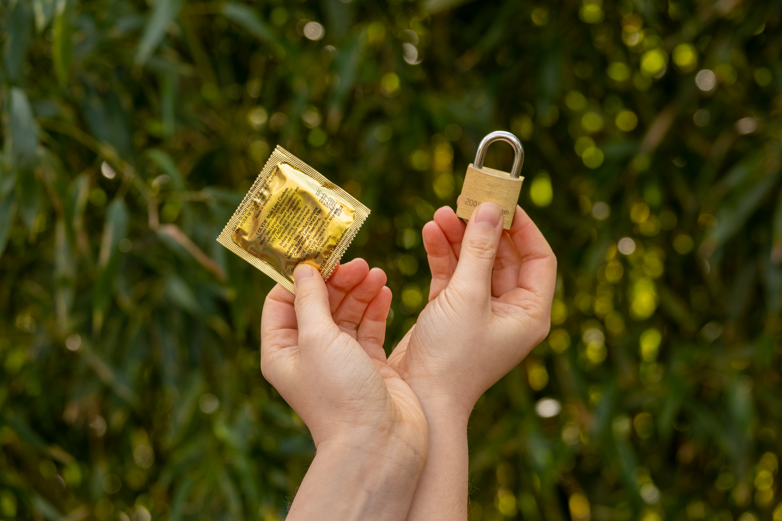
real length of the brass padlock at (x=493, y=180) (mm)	47
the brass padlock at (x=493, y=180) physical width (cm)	2.9
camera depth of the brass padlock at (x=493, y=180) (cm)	39.1
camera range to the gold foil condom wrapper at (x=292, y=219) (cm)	38.7
